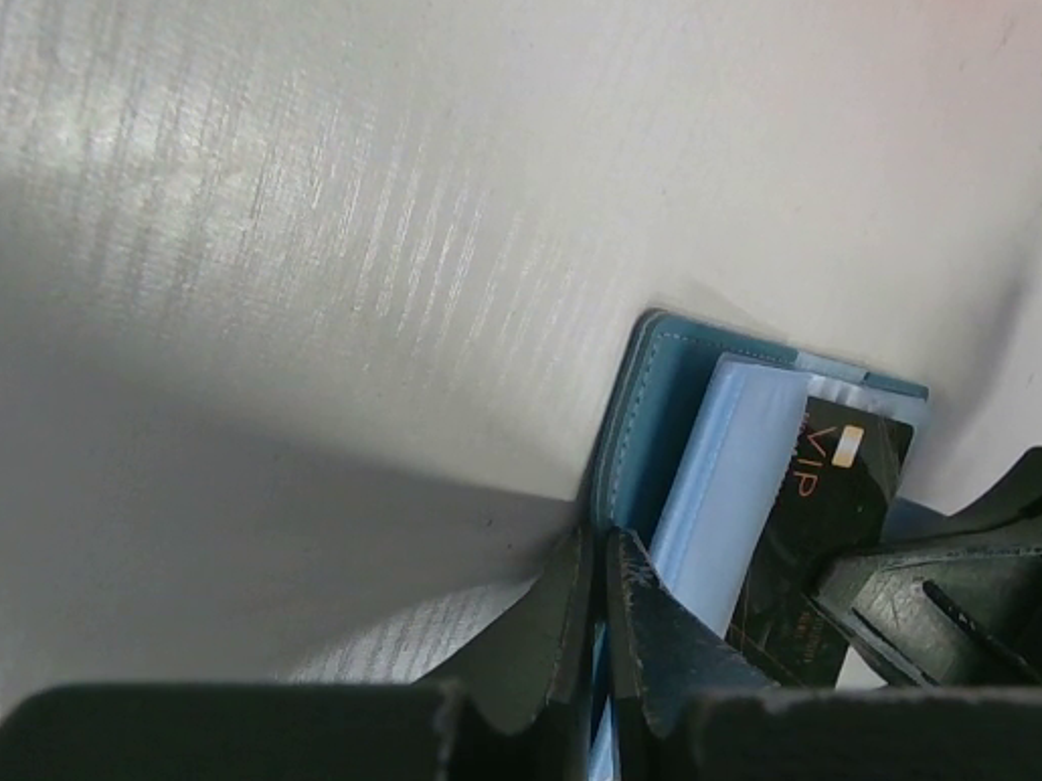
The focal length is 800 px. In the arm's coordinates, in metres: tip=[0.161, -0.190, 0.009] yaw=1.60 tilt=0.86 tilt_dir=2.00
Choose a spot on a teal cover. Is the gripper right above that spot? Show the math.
Teal cover: at (646, 429)
Spot straight below the gripper: (565, 538)
Offset right in the picture ~ 0.018 m
Offset up in the picture ~ 0.016 m
Picture right, in the arm's axes = (cos(yaw), sin(yaw)) = (cos(1.60), sin(1.60)) = (-0.029, 1.000)
Picture up, in the arm's axes = (-sin(yaw), cos(yaw)) = (-1.000, -0.029)
Move = offset right * picture right + offset up * picture up = 0.018 * (-0.029, 1.000) + 0.016 * (-1.000, -0.029) = (-0.017, 0.018) m
New position = tip + move = (0.161, -0.190) + (-0.017, 0.018) = (0.144, -0.172) m
Distance to move = sqrt((-0.017)**2 + 0.018**2) = 0.025 m
Lined up (within 0.02 m)? 0.025 >= 0.02, so no
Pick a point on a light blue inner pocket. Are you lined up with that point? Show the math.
Light blue inner pocket: at (737, 484)
Spot straight below the gripper: (565, 538)
Offset right in the picture ~ 0.043 m
Offset up in the picture ~ -0.005 m (measured parallel to the ground, though from here the point appears above the landing spot)
Picture right, in the arm's axes = (cos(yaw), sin(yaw)) = (cos(1.60), sin(1.60)) = (-0.029, 1.000)
Picture up, in the arm's axes = (-sin(yaw), cos(yaw)) = (-1.000, -0.029)
Move = offset right * picture right + offset up * picture up = 0.043 * (-0.029, 1.000) + (-0.005) * (-1.000, -0.029) = (0.004, 0.043) m
New position = tip + move = (0.161, -0.190) + (0.004, 0.043) = (0.165, -0.147) m
Distance to move = sqrt(0.004**2 + 0.043**2) = 0.043 m
Lined up (within 0.02 m)? 0.043 >= 0.02, so no
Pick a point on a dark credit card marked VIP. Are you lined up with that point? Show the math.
Dark credit card marked VIP: at (838, 504)
Spot straight below the gripper: (565, 538)
Offset right in the picture ~ 0.090 m
Offset up in the picture ~ -0.035 m (measured parallel to the ground, though from here the point appears above the landing spot)
Picture right, in the arm's axes = (cos(yaw), sin(yaw)) = (cos(1.60), sin(1.60)) = (-0.029, 1.000)
Picture up, in the arm's axes = (-sin(yaw), cos(yaw)) = (-1.000, -0.029)
Move = offset right * picture right + offset up * picture up = 0.090 * (-0.029, 1.000) + (-0.035) * (-1.000, -0.029) = (0.032, 0.091) m
New position = tip + move = (0.161, -0.190) + (0.032, 0.091) = (0.193, -0.099) m
Distance to move = sqrt(0.032**2 + 0.091**2) = 0.096 m
Lined up (within 0.02 m)? 0.096 >= 0.02, so no
